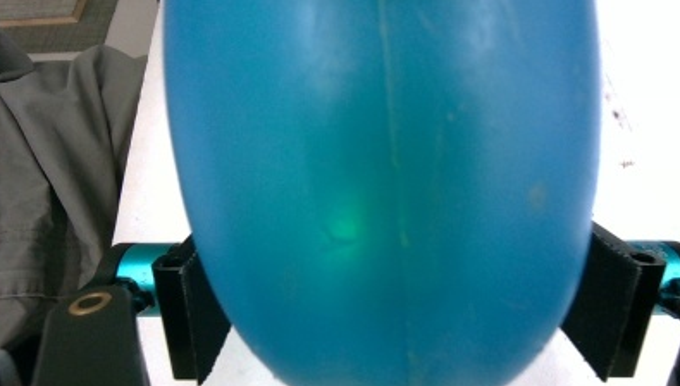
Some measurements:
i need the depth for the surface at (238,56)
No need to be exact.
Answer: 4 centimeters
How far away does the surface at (26,293) sit from the point where this was shot? No need to be exact.
Answer: 23 centimeters
Can you tell if the surface at (637,116) is closer to the camera than the surface at (286,271)? Answer yes or no.
Answer: no
From the camera, how far is the surface at (281,23)? No need to be exact.
Answer: 4 centimeters
Distance, the surface at (281,23) to the surface at (286,271)? No need to be exact.
Answer: 3 centimeters
Could you estimate how far the surface at (553,373) is from the camera? No need to be exact.
Answer: 17 centimeters
quick q: the surface at (632,261) under 4 centimeters from the cam? Answer yes or no.
Answer: no
